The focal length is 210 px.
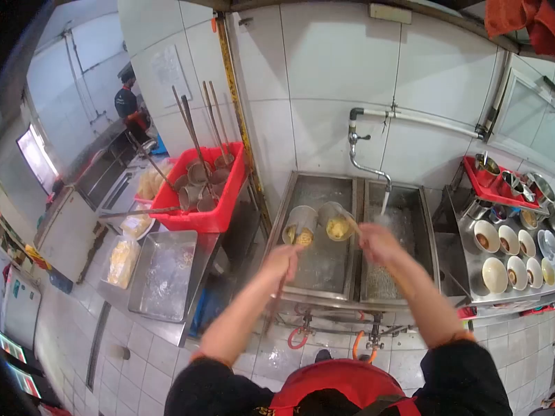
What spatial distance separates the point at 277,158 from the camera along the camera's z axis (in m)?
1.025

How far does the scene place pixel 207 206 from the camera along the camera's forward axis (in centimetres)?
78.8

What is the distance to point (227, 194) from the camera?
77.7cm

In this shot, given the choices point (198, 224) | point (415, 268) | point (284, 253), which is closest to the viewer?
point (415, 268)

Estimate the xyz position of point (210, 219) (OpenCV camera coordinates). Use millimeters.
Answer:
(-244, 39, 756)

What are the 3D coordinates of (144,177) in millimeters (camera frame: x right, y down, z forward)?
(-692, -160, 945)

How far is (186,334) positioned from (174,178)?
0.679m

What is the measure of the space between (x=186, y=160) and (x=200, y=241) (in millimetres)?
474

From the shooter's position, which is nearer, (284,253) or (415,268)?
(415,268)

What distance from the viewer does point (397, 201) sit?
88.6cm

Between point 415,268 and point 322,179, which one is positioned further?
point 322,179

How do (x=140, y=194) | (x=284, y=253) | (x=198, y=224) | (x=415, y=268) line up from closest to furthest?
(x=415, y=268) < (x=284, y=253) < (x=198, y=224) < (x=140, y=194)

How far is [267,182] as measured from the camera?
1160mm

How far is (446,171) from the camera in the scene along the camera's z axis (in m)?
0.765

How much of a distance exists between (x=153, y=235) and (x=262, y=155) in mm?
645

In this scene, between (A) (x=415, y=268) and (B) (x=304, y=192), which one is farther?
(B) (x=304, y=192)

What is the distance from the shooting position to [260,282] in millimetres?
405

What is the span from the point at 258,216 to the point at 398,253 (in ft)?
3.037

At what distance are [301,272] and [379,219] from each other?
41.0 centimetres

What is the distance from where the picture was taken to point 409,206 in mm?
860

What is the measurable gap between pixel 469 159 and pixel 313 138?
0.724 m

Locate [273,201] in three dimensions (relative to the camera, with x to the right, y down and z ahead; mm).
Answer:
(-25, -36, 1227)

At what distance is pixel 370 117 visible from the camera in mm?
703
